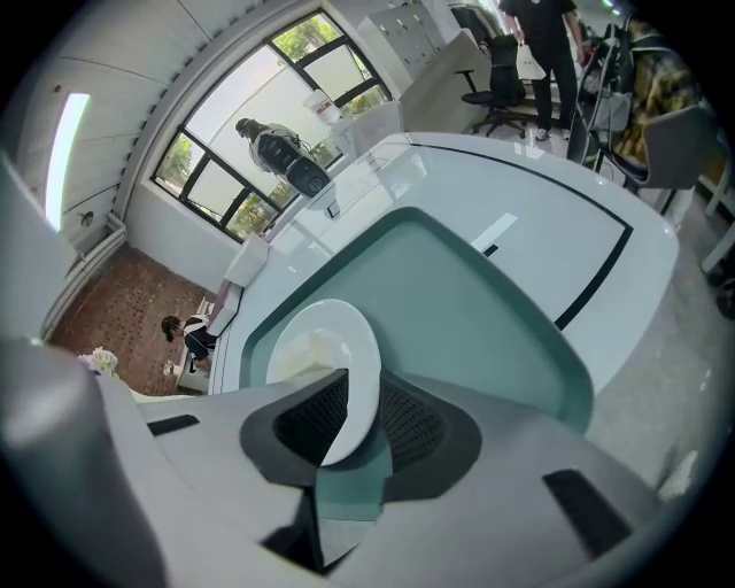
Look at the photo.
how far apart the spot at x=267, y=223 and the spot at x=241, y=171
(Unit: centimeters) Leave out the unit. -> 96.5
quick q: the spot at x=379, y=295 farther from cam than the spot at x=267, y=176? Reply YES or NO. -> NO.
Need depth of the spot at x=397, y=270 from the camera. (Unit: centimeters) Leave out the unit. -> 16.9
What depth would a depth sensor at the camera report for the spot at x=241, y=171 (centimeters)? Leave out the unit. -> 204.9
